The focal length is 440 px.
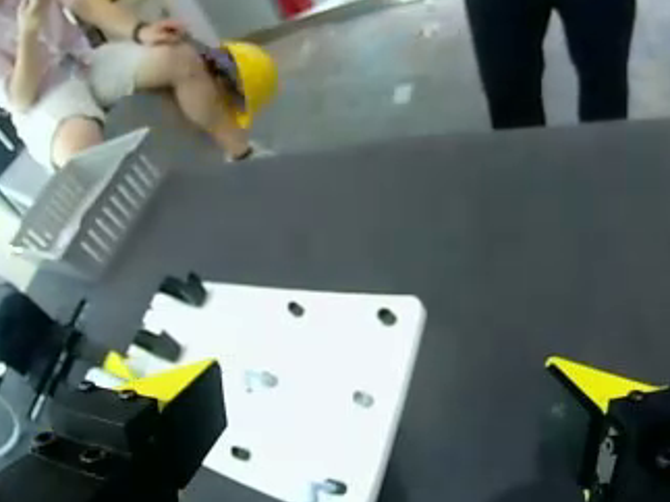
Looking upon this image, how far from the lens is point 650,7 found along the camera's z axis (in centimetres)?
142.9

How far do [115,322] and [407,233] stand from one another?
1.194 feet

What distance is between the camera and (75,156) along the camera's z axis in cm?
75.2

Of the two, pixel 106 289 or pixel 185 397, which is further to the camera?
pixel 106 289

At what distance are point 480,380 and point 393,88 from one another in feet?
6.266

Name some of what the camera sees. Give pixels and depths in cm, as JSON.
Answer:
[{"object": "table", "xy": [480, 384], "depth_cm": 24.8}]

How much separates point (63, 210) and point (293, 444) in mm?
747

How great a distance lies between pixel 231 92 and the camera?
4.022 feet

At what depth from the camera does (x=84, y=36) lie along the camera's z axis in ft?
3.372

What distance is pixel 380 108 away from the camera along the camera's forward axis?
188.1 cm

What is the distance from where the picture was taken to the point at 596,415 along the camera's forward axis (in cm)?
7.5

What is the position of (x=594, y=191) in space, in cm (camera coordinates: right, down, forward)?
(19.0, -4.2, 28.2)

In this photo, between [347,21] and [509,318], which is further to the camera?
[347,21]

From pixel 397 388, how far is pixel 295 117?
2.074m

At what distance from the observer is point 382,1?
2724mm

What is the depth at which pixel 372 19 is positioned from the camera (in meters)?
2.659

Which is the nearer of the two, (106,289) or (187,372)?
(187,372)

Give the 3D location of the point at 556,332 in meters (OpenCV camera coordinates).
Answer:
(0.133, 0.053, 0.240)
